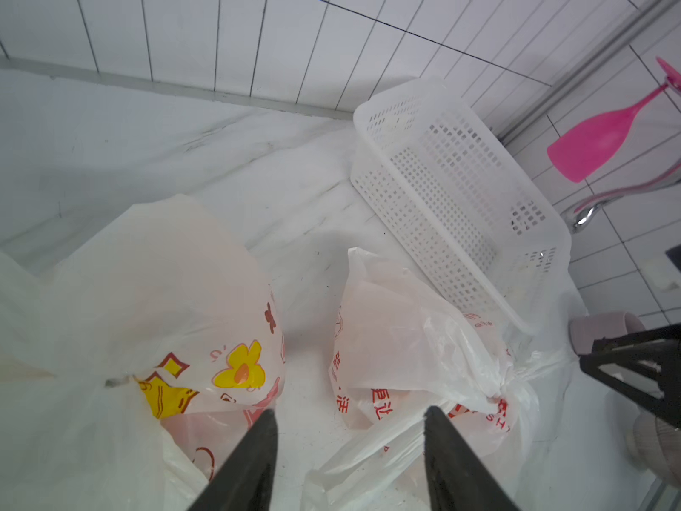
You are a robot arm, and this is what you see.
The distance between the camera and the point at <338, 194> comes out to 16 inches.
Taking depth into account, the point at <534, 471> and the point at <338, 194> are 18 inches apart.
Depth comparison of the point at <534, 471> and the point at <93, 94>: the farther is the point at <534, 471>.
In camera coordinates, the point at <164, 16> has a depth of 13 inches.
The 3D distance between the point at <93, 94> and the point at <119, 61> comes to 3 inches.
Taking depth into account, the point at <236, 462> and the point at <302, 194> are 14 inches apart.
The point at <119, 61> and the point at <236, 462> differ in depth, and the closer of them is the point at <236, 462>.
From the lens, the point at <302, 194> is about 15 inches away.
